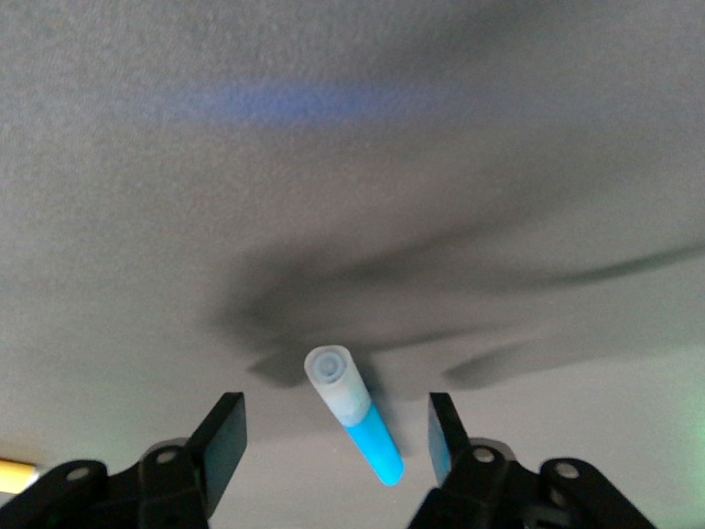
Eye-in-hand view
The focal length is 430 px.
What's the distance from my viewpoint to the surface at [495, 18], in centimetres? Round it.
Its depth is about 6 centimetres.
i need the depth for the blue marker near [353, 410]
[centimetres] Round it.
Somewhere near 14 centimetres.
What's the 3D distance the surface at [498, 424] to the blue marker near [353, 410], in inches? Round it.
Around 3 inches, point to point.
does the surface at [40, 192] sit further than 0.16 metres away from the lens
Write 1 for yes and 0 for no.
0
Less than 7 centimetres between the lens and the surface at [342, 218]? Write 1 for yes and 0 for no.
0
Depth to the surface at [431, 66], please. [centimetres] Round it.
About 7 centimetres.
